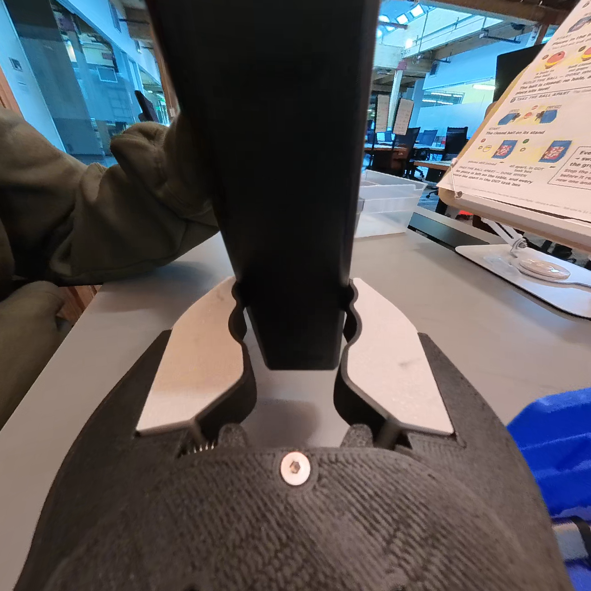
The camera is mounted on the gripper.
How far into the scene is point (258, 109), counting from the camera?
Approximately 6.4 cm
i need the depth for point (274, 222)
Approximately 8.8 cm
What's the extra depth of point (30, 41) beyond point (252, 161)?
Approximately 354.2 cm
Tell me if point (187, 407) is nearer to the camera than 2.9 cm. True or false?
False
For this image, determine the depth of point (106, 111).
Approximately 470.7 cm
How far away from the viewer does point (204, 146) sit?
Approximately 7.1 cm
